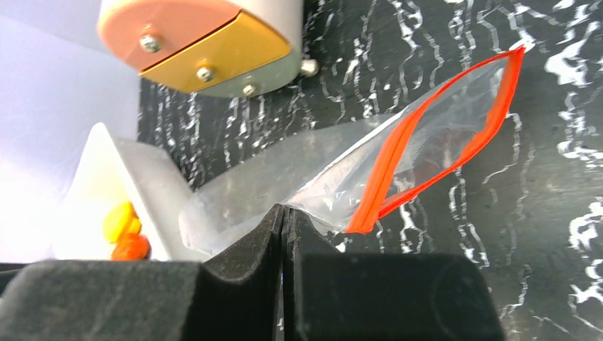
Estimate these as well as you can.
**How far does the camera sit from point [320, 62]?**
It's 0.457 meters away.

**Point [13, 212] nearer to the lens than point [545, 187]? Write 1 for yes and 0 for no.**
0

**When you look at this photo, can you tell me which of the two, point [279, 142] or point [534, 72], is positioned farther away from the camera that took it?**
The farther one is point [279, 142].

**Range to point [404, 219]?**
About 0.354 meters from the camera.

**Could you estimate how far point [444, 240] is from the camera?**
That's 0.325 meters.

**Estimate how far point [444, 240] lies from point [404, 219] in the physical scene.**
Around 0.047 meters.

